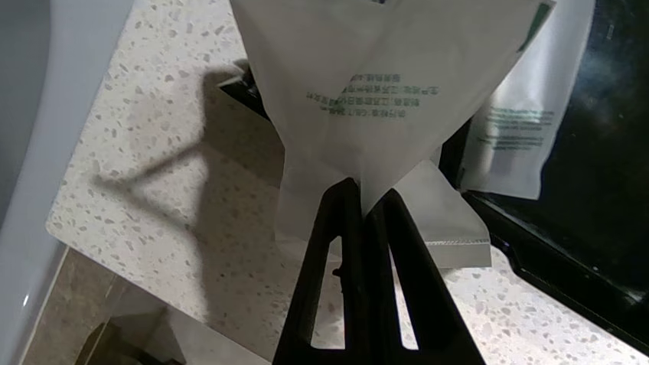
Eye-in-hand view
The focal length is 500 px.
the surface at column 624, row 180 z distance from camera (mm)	215
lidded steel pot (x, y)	no lidded steel pot visible
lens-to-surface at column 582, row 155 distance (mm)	215
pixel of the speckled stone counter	column 173, row 192
